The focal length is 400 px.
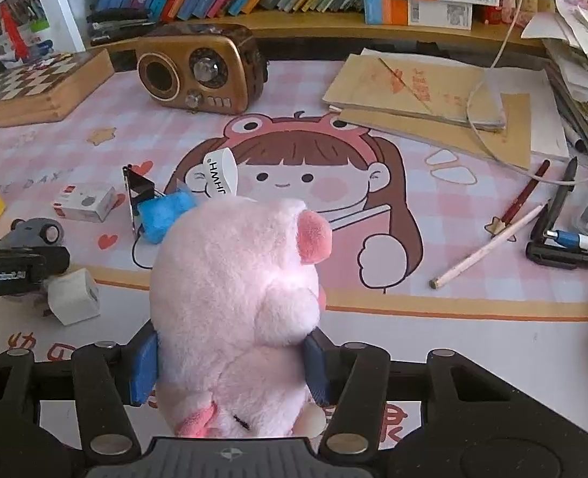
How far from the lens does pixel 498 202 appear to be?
28.7cm

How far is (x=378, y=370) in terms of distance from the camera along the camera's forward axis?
0.280ft

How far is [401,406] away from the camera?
0.633 ft

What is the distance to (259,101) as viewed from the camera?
0.420m

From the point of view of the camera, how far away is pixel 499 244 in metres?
0.260

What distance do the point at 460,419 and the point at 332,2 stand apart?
576 millimetres

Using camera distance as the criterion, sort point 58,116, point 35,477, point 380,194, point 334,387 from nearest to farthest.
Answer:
point 35,477 → point 334,387 → point 380,194 → point 58,116

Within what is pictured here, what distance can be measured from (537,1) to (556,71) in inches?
5.78

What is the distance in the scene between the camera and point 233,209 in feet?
0.425

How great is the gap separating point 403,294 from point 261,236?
5.70 inches

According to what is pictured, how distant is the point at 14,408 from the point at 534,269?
28.7 cm

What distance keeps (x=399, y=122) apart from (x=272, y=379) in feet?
1.002

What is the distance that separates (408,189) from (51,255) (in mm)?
256

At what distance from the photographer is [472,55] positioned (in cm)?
44.9

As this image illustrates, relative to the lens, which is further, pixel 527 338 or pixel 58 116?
pixel 58 116

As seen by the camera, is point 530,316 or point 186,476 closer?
point 186,476

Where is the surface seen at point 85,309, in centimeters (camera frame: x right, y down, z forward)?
(-13.3, 4.7, 23.2)

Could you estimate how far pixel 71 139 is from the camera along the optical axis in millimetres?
409

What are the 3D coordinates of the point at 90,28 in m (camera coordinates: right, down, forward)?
(-0.324, -0.354, 0.539)

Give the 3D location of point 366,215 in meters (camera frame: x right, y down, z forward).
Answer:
(0.053, -0.017, 0.288)

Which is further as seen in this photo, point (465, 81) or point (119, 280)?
point (465, 81)

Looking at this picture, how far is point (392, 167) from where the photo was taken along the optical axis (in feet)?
1.064

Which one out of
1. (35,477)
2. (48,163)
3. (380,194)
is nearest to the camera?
(35,477)
